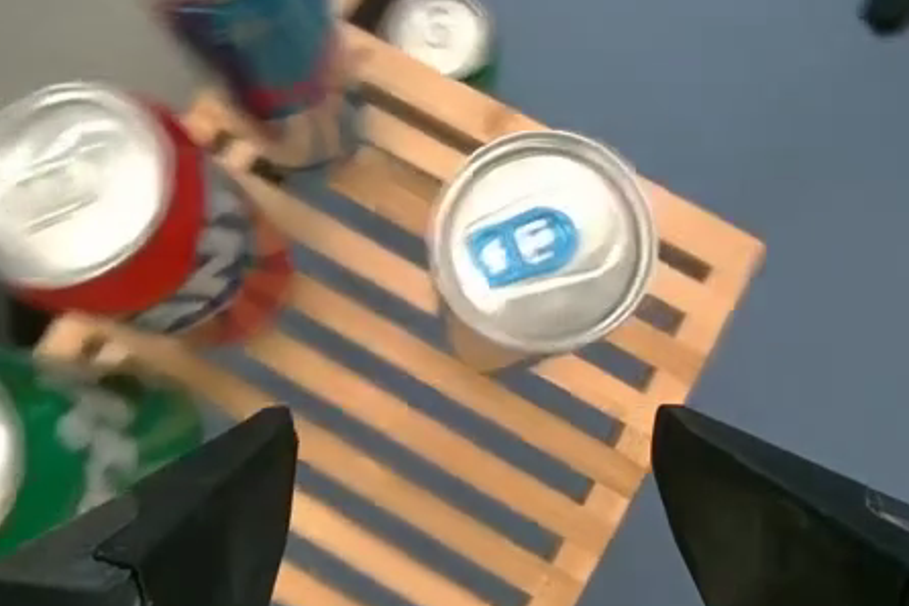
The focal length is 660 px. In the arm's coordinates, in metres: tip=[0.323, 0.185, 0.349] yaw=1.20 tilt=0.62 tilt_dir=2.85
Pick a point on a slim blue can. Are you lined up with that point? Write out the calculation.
Slim blue can: at (541, 251)
Where the gripper would land if it went straight down: (463, 481)
Gap right in the image ≈ 0.015 m
Gap up in the image ≈ 0.040 m
Image right, in the arm's axes = (cos(yaw), sin(yaw)) = (cos(1.20), sin(1.20)) = (0.362, 0.932)
Image up, in the arm's axes = (-sin(yaw), cos(yaw)) = (-0.932, 0.362)
Move = gap right × image right + gap up × image up = 0.015 × (0.362, 0.932) + 0.040 × (-0.932, 0.362) = (-0.032, 0.028) m
New position = tip + move = (0.323, 0.185) + (-0.032, 0.028) = (0.291, 0.213) m
Distance to move = √((-0.032)² + 0.028²) = 0.043 m
Lined up (within 0.02 m)? 0.043 ≥ 0.02, so no
